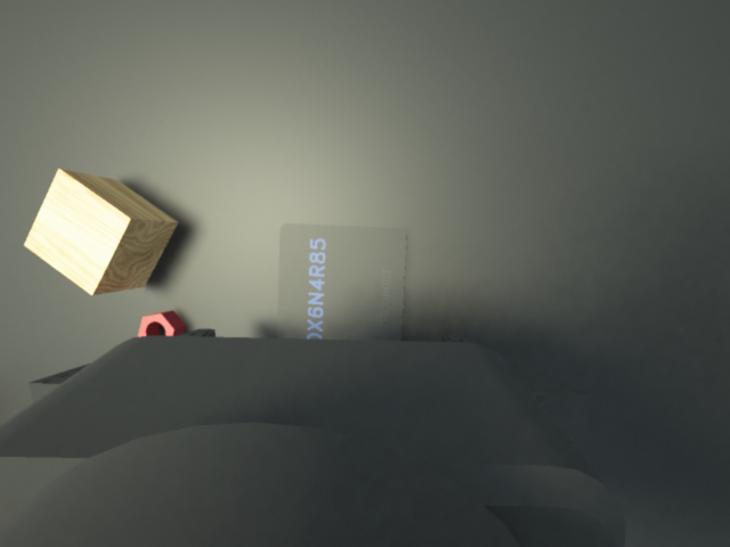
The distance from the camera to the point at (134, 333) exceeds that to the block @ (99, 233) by 3.3 cm.
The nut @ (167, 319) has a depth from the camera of 16.7 cm.
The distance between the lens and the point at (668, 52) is 13.2 cm.
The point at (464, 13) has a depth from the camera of 14.2 cm.
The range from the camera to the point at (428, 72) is 14.7 cm.
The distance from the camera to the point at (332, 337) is 16.1 cm.
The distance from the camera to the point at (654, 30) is 13.2 cm.
